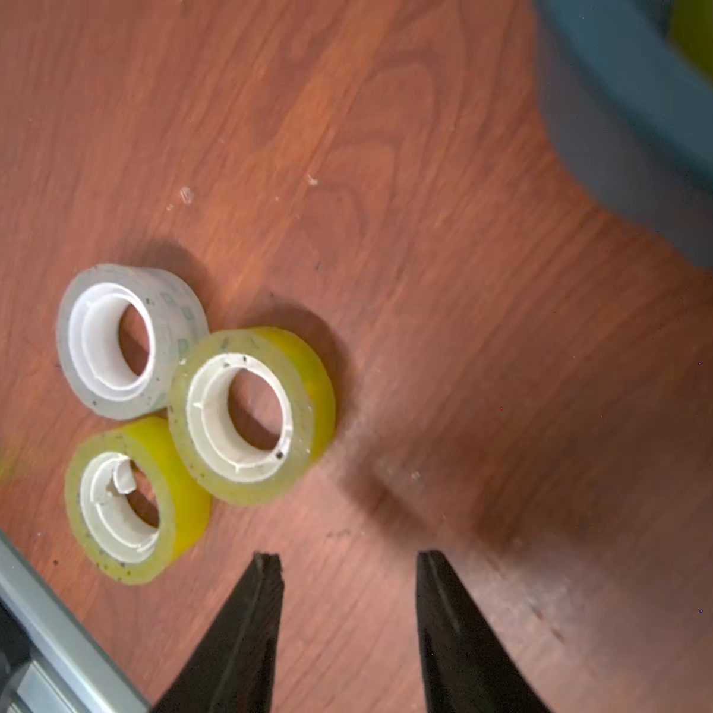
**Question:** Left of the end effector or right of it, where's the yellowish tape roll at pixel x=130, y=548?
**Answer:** left

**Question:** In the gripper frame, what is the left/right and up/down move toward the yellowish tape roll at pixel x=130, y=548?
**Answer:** 3.1 in to the left and 1.1 in down

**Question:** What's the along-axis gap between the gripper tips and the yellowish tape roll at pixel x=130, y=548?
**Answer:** about 1.2 in

